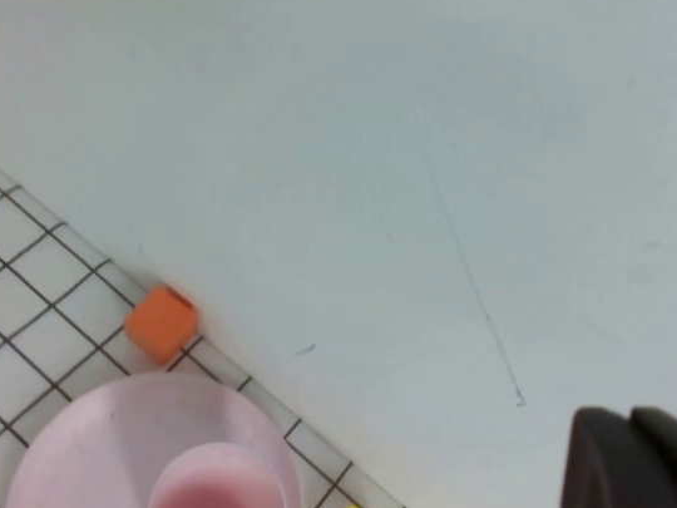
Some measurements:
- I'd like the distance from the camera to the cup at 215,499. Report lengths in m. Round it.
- It's about 0.51 meters away.
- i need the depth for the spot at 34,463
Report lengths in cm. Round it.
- 49 centimeters from the camera.
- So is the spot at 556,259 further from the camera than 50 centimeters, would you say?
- Nope
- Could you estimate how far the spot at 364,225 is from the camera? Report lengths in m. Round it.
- It's about 0.37 meters away.
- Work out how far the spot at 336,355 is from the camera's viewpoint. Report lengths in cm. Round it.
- Somewhere near 47 centimeters.
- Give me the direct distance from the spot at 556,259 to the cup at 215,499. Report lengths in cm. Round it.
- Estimated: 32 centimeters.
